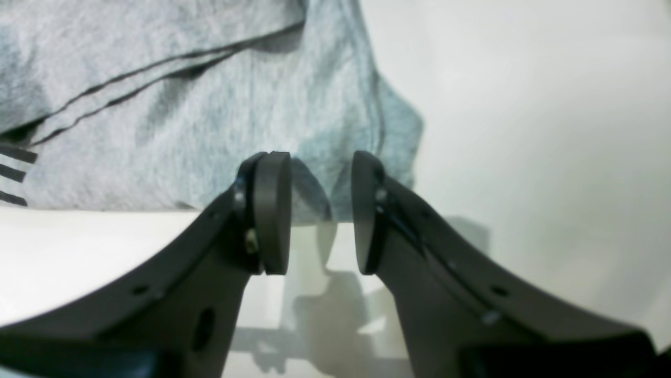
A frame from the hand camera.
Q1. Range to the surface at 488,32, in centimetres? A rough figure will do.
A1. 12 cm.

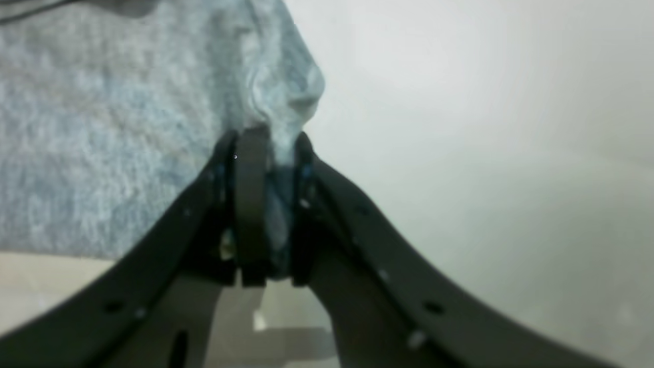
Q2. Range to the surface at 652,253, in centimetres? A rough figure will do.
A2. 15 cm.

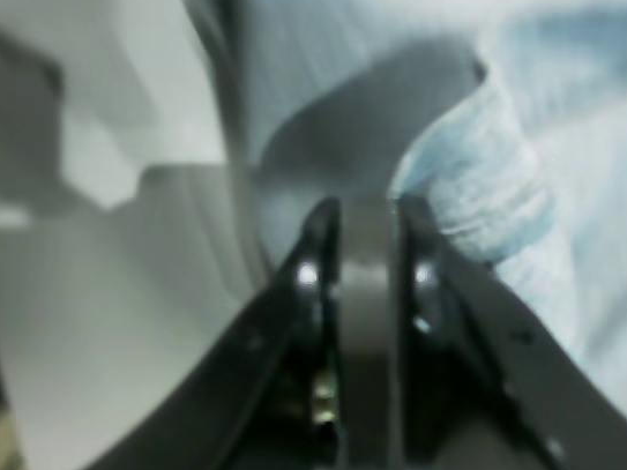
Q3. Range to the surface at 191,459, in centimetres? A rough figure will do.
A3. 6 cm.

